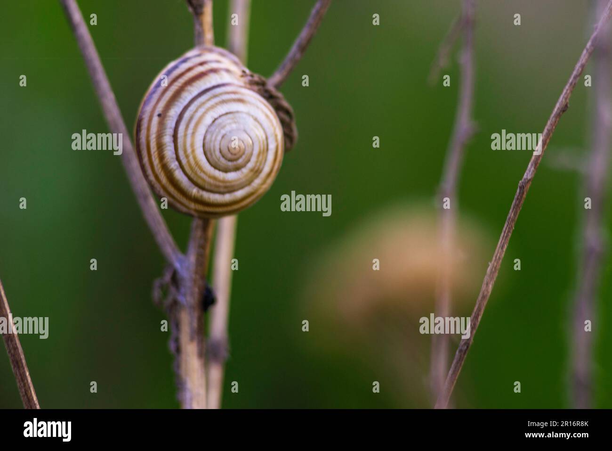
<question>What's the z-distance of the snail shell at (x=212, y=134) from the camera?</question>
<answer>About 3.9 inches.</answer>
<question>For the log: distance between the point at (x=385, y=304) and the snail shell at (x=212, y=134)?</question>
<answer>About 2.0 inches.</answer>
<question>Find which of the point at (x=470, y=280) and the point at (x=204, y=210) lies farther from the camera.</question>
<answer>The point at (x=470, y=280).</answer>
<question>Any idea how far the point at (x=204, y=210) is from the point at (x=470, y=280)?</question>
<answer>About 2.0 inches.</answer>
